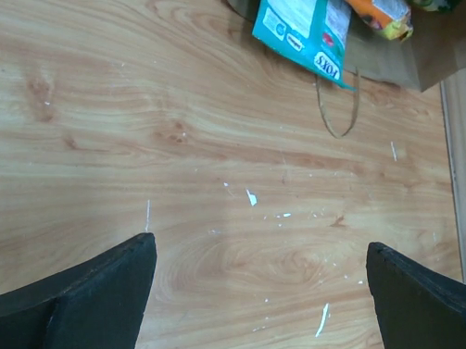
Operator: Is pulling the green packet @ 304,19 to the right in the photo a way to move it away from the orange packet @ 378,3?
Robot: No
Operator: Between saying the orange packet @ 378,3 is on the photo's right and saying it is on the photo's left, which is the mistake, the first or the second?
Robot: The second
